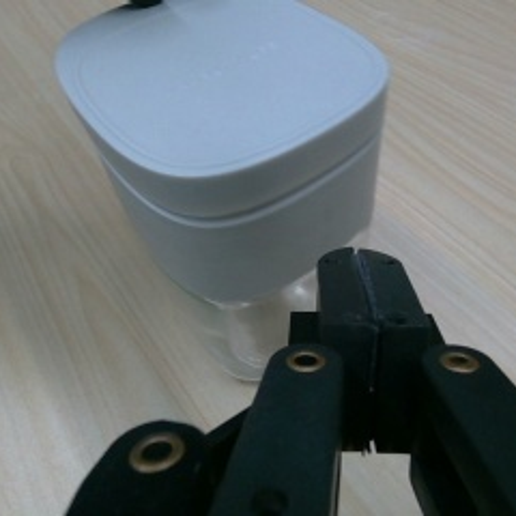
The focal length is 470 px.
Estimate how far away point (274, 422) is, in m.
0.060
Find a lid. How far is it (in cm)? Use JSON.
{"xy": [226, 91], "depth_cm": 11.6}
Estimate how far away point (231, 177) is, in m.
0.101
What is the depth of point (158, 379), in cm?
19.0
